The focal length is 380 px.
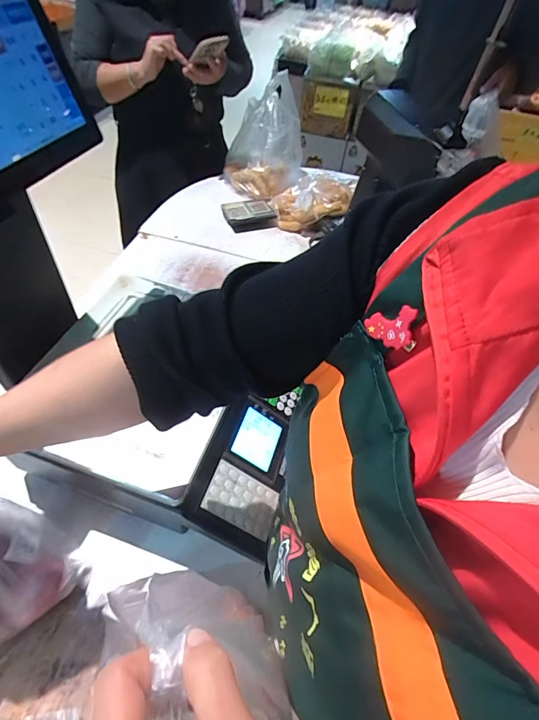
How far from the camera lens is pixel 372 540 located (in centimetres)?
22.1

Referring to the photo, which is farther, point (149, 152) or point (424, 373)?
point (149, 152)

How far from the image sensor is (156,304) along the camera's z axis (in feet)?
1.062

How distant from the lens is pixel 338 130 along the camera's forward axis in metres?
2.112

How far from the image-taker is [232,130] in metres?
1.190

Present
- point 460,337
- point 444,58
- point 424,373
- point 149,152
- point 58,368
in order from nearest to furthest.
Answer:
1. point 460,337
2. point 424,373
3. point 58,368
4. point 444,58
5. point 149,152

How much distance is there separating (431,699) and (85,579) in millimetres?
502

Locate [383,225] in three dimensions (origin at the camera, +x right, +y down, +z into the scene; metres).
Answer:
(0.074, -0.087, 0.245)

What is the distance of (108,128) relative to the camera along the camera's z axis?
115.2 cm

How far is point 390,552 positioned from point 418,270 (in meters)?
0.163

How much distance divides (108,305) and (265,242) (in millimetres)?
556

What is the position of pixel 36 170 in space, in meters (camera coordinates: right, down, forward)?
(-0.262, -0.214, 0.424)

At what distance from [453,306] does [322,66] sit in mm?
2182

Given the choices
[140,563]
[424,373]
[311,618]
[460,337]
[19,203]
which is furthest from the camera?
[140,563]

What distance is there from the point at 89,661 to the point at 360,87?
2.478 meters

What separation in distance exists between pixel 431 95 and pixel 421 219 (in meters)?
1.262

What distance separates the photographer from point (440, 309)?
203 millimetres

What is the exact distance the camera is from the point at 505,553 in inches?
6.37

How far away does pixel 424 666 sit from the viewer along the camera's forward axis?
19.8 centimetres

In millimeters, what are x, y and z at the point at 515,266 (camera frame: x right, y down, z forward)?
(121, -46, 186)

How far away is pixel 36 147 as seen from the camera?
1.436 feet

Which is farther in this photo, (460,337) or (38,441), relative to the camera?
(38,441)

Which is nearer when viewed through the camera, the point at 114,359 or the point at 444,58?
the point at 114,359
